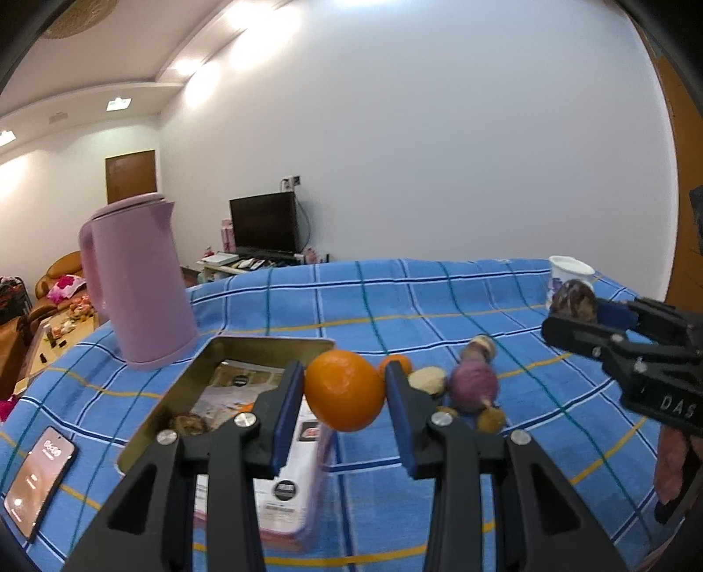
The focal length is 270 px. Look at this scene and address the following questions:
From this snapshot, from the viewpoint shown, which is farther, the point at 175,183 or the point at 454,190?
the point at 175,183

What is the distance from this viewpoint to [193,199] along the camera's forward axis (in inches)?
106.68

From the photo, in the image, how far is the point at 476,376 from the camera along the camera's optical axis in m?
0.209

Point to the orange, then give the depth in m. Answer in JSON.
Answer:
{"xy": [345, 389], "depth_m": 0.107}

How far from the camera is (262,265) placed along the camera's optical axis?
1903mm

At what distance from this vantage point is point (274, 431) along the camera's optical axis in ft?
0.240

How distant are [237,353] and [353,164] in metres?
1.531

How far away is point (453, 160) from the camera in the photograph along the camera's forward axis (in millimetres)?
1198

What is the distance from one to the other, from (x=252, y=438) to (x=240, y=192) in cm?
251.9

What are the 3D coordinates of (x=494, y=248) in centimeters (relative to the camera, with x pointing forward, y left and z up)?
(124.0, -78.9, 27.6)

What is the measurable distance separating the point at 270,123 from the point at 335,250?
1.185 meters

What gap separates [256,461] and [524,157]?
1505 millimetres

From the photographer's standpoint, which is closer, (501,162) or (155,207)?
(155,207)

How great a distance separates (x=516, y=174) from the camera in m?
1.034

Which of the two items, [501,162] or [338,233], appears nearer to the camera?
[501,162]

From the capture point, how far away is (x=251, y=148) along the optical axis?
193.5cm

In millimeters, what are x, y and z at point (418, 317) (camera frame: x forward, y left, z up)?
(401, -113, -25)

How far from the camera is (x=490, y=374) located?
20.9 cm
